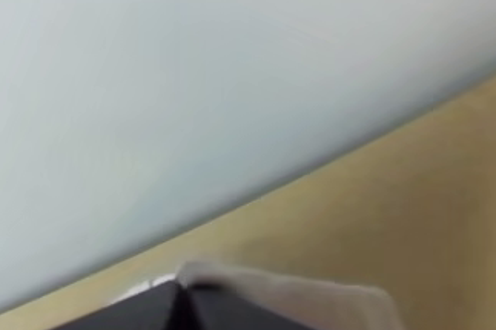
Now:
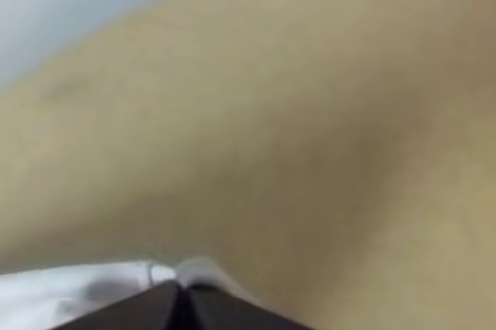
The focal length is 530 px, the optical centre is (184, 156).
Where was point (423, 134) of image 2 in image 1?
out of view
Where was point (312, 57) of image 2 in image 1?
[488, 240]
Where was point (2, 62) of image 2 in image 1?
[168, 205]
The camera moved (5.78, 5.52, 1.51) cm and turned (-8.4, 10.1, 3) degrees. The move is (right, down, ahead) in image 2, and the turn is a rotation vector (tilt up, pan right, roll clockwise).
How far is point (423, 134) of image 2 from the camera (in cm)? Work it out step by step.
Match in image 1: out of view, so can't triangulate
Depth ≈ 23.7 cm
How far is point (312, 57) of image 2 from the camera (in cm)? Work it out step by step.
Match in image 1: (488, 240)
Lens distortion: too large to triangulate
Depth ≈ 28.8 cm
